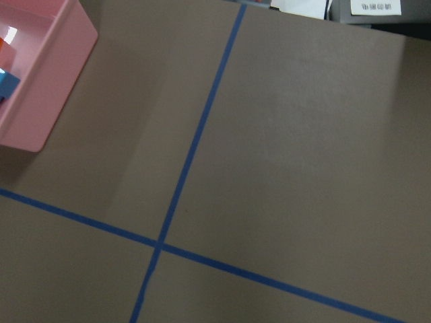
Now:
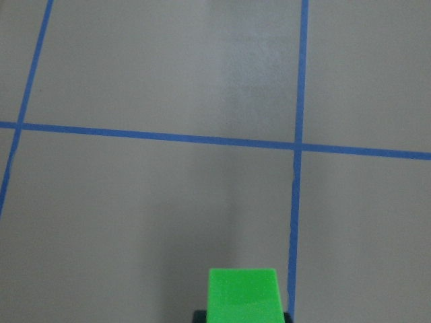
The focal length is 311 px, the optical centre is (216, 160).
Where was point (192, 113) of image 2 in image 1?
[348, 277]
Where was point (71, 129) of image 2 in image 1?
[213, 263]
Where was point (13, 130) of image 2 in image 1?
[153, 248]
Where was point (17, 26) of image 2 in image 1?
[167, 130]
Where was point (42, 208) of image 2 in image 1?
out of view
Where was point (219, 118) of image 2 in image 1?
[377, 290]
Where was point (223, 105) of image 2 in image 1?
[383, 277]
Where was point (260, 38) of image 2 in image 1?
out of view
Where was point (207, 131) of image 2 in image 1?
[361, 303]
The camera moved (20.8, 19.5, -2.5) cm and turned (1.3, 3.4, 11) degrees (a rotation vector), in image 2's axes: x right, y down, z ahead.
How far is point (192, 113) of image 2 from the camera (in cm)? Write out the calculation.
Same point in image 1: (348, 277)
Lens distortion: small
With the camera's turn undone = (348, 277) rotated by (-1.3, -3.4, -11) degrees = (348, 257)
Disparity in x = 348 - 192 = 156 px
Pixels from centre = 348 - 216 = 132 px
Depth = (focal length * move right - pixels from centre * move ahead) / disparity = (311 * 20.8 - 132 * (-2.5)) / 156 = (6468.8 - (-330)) / 156 = 6798.8 / 156 = 43.6 cm
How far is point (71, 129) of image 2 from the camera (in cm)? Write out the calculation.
Same point in image 1: (213, 263)
Lens distortion: small
With the camera's turn undone = (213, 263) rotated by (-1.3, -3.4, -11) degrees = (215, 271)
Disparity in x = 215 - 71 = 144 px
Pixels from centre = 215 - 216 = -1 px
Depth = (focal length * move right - pixels from centre * move ahead) / disparity = (311 * 20.8 - (-1) * (-2.5)) / 144 = (6468.8 - 2.5) / 144 = 6466.3 / 144 = 44.9 cm
